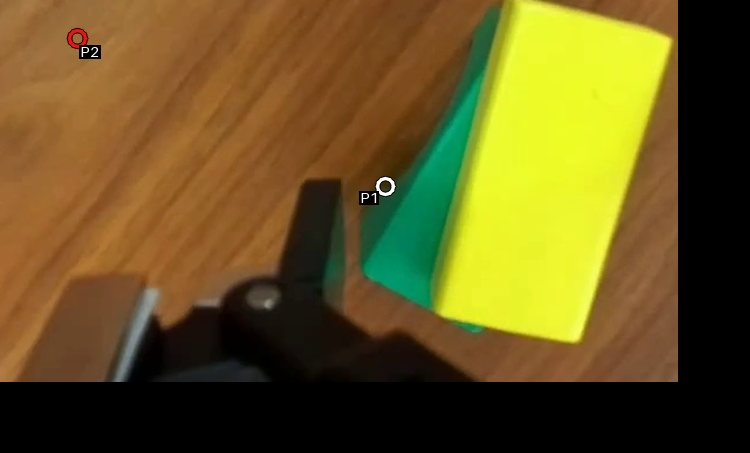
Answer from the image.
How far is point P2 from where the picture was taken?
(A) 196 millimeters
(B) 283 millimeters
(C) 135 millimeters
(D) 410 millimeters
(A)
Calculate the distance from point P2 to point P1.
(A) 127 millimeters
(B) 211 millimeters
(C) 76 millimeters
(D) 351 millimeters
(C)
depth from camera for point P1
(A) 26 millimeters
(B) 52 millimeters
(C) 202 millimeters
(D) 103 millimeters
(C)
